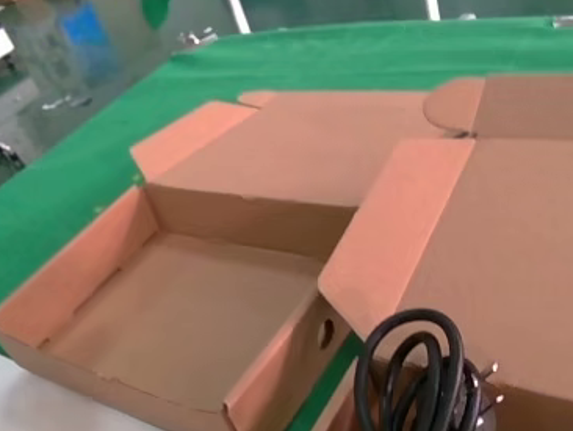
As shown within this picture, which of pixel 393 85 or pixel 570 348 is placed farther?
pixel 393 85

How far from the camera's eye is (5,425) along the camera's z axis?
43.0cm

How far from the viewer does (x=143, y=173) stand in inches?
22.19

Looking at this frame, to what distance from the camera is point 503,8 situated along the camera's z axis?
2345mm

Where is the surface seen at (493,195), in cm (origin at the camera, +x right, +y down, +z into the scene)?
(12.3, -1.2, 36.5)

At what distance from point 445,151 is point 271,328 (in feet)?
0.549

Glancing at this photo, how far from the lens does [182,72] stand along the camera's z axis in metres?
0.899

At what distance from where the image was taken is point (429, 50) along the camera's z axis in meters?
0.706

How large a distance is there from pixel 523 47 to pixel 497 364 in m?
0.455

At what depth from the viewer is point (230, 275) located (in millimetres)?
489

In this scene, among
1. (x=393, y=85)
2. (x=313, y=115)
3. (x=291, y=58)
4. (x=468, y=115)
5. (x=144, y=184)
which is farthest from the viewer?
(x=291, y=58)

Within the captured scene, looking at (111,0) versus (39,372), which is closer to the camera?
(39,372)

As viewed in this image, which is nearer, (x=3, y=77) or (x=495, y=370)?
(x=495, y=370)

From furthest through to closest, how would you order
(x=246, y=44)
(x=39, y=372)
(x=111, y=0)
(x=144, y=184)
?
(x=111, y=0)
(x=246, y=44)
(x=144, y=184)
(x=39, y=372)

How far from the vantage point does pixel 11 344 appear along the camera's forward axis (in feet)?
1.441

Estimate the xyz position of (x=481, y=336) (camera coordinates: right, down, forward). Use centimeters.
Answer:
(9.7, 6.0, 29.8)

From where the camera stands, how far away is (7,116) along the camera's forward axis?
3.496 m

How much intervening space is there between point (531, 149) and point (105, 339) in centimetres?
33.3

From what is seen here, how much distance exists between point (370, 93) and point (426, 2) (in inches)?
64.16

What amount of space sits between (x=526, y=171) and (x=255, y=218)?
8.31 inches

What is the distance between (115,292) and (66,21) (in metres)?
4.851

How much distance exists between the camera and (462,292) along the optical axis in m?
0.322

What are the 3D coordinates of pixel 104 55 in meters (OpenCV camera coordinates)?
(-1.100, -0.957, 3.816)
